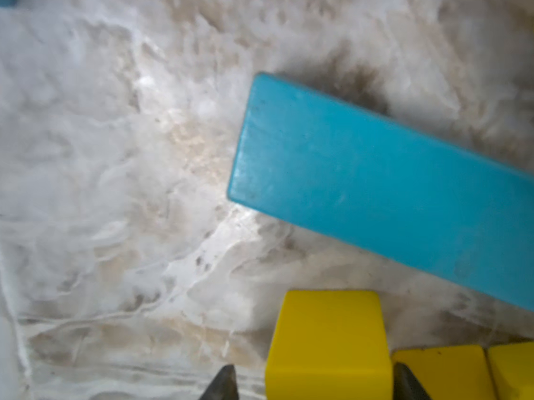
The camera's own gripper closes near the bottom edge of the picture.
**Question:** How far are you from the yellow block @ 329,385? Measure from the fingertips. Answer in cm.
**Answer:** 2.3cm.

